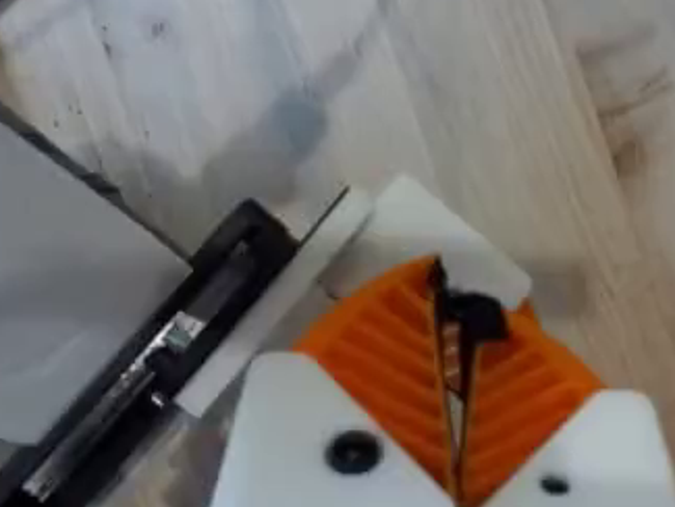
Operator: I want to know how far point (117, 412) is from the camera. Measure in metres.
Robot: About 0.21 metres.
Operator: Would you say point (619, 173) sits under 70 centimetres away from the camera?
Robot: Yes
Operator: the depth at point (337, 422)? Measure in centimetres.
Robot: Point (337, 422) sits about 13 centimetres away.
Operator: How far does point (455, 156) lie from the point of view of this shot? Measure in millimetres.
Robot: Maybe 390 millimetres.
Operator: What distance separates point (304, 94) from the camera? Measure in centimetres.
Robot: I'd say 39 centimetres.
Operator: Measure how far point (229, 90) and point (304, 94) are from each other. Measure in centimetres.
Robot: Approximately 4 centimetres.
